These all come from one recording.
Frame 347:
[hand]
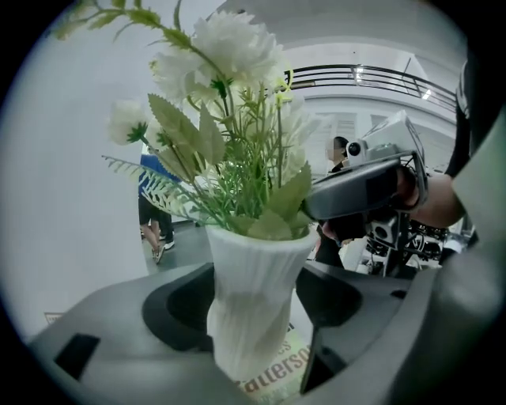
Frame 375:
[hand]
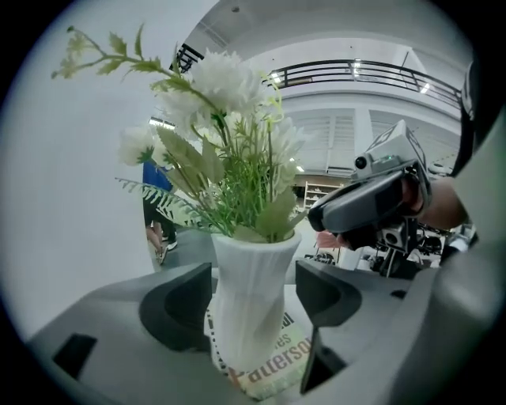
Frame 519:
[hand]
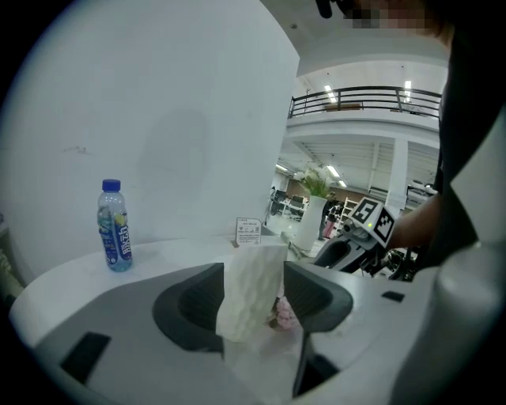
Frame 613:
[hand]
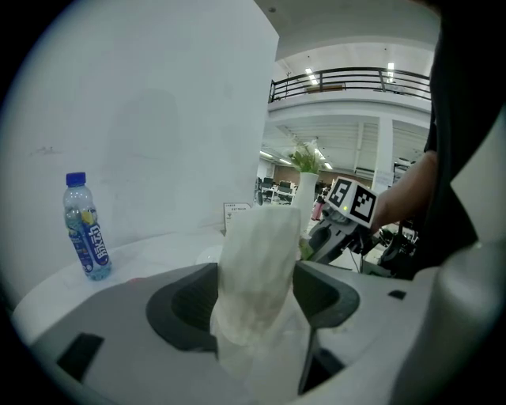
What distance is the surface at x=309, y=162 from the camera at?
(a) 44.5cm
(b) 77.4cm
(a)
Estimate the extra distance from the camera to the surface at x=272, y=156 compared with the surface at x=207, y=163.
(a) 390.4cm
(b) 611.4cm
(a)
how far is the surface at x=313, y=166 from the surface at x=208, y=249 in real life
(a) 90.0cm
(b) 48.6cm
(b)
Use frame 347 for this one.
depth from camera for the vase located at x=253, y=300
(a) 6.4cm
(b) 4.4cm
(a)
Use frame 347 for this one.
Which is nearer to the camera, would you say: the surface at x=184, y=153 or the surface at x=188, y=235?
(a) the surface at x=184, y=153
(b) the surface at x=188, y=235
(a)
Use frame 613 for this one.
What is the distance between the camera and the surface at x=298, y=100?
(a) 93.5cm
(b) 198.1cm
(b)
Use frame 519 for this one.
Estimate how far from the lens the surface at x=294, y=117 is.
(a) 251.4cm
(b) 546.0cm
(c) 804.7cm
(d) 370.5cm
(a)
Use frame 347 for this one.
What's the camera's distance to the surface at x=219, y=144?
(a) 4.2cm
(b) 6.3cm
(b)
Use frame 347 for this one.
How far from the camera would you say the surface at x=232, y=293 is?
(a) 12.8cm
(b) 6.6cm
(b)
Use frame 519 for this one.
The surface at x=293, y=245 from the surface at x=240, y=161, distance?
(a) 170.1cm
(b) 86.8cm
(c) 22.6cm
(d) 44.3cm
(d)
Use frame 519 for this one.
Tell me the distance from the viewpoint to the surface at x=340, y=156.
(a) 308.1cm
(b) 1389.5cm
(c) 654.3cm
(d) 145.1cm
(a)
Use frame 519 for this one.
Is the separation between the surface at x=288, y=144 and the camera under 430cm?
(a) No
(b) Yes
(b)
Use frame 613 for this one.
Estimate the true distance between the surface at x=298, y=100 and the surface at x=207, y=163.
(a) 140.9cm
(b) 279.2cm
(b)
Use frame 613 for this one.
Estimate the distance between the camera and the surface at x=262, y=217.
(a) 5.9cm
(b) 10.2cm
(b)
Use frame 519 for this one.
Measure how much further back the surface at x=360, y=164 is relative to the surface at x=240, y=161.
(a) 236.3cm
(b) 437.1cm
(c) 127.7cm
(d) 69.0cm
(a)
